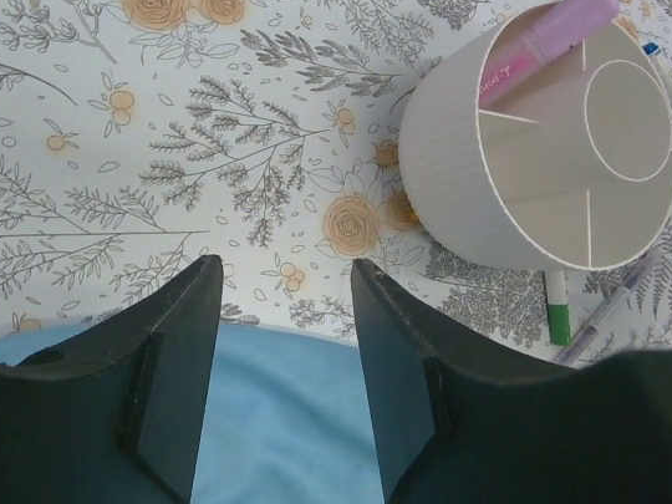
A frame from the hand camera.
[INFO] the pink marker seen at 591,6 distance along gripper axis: 16 centimeters.
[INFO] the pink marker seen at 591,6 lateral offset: 16 centimeters right.
